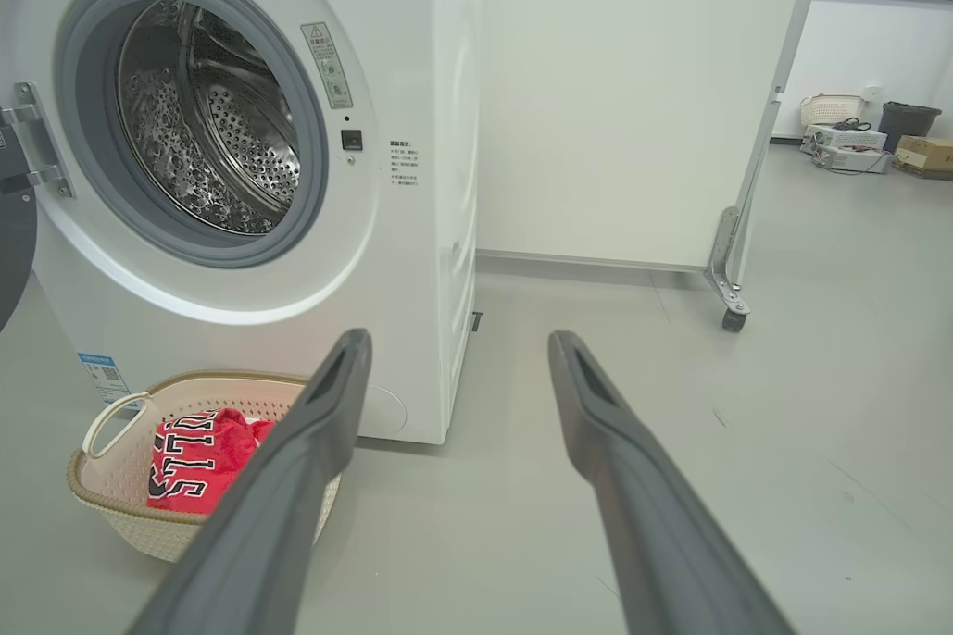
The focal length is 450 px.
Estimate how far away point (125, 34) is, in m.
0.518
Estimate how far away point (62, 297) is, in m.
0.657
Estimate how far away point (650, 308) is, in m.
1.122
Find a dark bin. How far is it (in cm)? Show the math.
Pixel: (909, 122)
Opposite edges: (879, 124), (927, 132)
Apparent size = sqrt((927 - 879)**2 + (132 - 124)**2) = 49 px
True size ~ 24.9 cm
Distance from the camera = focal length * true size / apparent size = 450 * 24.9 / 49 = 228.7 cm
